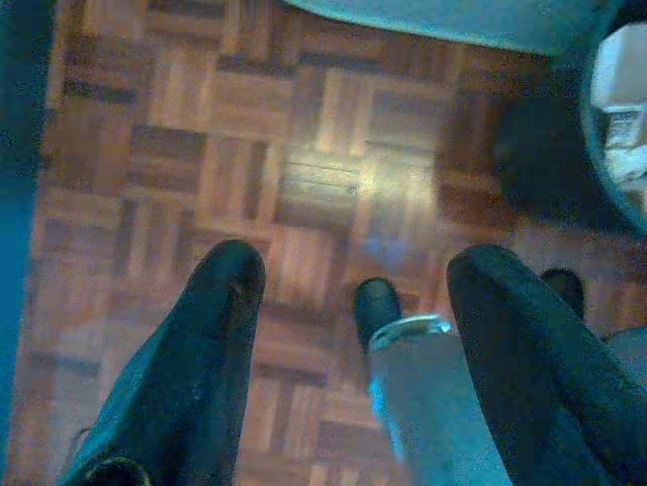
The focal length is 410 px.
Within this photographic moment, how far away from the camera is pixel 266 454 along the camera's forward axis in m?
0.66

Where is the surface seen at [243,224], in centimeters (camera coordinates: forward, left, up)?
(63.9, 12.9, 2.9)

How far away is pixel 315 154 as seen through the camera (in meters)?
0.63

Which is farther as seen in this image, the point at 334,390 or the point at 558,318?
the point at 334,390

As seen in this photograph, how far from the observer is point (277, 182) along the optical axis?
63.3 centimetres

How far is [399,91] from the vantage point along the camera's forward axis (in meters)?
0.62

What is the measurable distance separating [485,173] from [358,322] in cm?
29.4

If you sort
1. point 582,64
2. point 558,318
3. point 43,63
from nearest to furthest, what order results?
point 558,318 < point 582,64 < point 43,63

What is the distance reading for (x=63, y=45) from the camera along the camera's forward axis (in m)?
0.64

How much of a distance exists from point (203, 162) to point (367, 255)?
0.29m

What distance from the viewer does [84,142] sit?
642 mm

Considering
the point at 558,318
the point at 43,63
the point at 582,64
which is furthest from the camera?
the point at 43,63

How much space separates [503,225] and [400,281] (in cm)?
17.7

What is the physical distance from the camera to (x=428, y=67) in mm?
611

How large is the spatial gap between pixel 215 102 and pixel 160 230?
21.7 cm

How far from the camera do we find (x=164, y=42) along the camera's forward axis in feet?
2.06

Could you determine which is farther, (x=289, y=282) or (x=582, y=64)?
(x=289, y=282)

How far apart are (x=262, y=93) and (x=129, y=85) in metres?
0.21

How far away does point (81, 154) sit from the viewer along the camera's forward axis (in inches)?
25.34

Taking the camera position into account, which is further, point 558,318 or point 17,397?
point 17,397

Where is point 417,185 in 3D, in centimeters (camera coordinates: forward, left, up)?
(62.4, -13.9, 8.7)

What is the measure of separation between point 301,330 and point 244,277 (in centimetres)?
57.6

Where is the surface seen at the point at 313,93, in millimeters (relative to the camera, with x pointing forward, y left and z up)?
(622, 18, 227)
